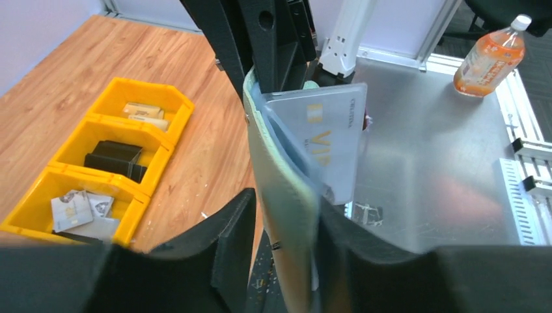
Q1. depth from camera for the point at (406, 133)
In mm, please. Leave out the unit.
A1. 684

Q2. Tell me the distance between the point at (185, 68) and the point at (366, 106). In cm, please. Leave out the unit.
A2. 49.9

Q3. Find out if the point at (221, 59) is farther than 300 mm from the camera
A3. No

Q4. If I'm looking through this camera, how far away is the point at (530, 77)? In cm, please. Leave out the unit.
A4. 219.8

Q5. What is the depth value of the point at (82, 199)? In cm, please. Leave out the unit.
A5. 51.4

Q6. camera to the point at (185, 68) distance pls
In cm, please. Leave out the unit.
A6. 76.7

